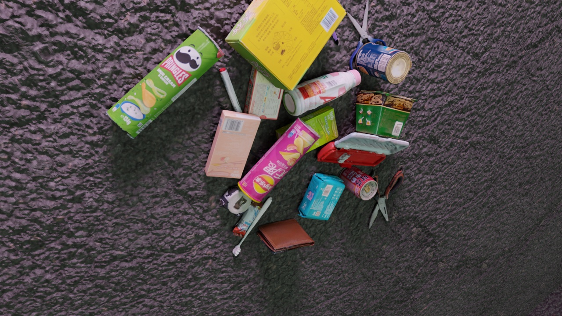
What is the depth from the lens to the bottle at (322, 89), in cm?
94.1
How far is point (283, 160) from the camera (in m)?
0.895
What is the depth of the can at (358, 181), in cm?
110.4
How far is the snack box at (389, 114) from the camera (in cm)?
101.2
